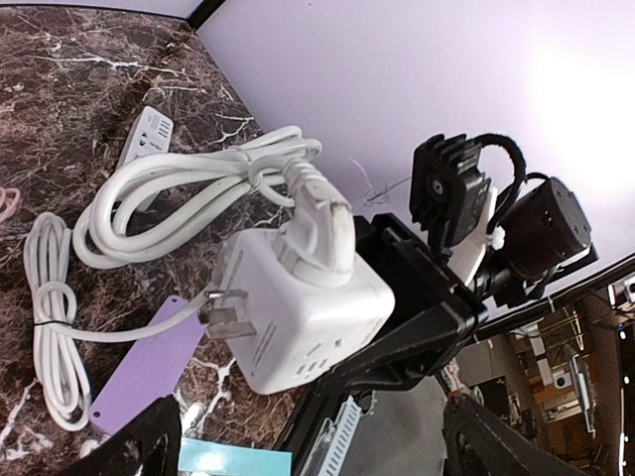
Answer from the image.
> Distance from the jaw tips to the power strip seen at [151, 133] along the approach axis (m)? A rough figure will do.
0.34 m
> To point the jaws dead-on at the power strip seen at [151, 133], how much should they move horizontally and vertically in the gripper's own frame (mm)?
201 mm to the left, then 53 mm up
